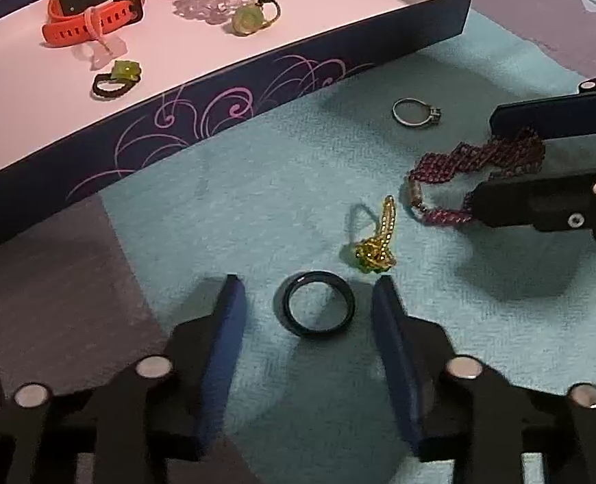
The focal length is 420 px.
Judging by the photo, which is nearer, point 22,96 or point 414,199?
point 414,199

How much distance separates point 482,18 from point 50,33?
0.274 meters

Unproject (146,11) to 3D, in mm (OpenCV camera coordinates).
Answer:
(-97, -141, 223)

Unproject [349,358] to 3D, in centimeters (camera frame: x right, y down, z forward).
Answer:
(1.5, 3.5, 12.2)

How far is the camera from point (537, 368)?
0.117m

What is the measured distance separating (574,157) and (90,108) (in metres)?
0.231

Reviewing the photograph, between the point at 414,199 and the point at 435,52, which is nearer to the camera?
the point at 414,199

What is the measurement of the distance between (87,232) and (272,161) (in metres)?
0.077

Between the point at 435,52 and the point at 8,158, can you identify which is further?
the point at 435,52

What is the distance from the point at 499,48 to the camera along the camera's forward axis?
210 mm

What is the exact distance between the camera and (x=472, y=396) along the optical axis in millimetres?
69

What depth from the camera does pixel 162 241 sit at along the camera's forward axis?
0.467 ft

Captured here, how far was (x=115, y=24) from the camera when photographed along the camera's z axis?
20.8cm

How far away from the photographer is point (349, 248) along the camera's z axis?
142mm

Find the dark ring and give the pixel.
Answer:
(316, 310)

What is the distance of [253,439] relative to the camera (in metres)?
0.109

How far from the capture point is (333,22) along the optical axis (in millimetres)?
215
